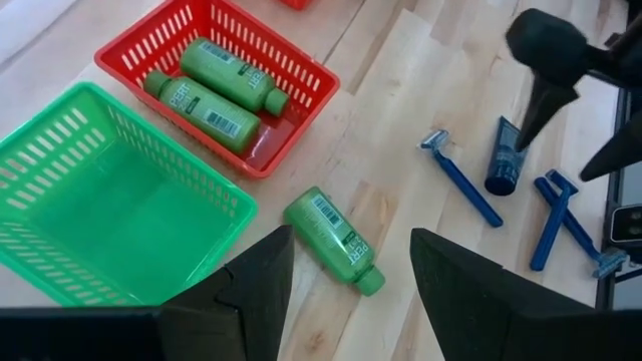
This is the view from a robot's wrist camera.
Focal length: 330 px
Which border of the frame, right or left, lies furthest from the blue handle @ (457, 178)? left
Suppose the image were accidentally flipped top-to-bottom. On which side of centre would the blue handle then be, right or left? right
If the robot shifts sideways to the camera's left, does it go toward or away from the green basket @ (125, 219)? toward
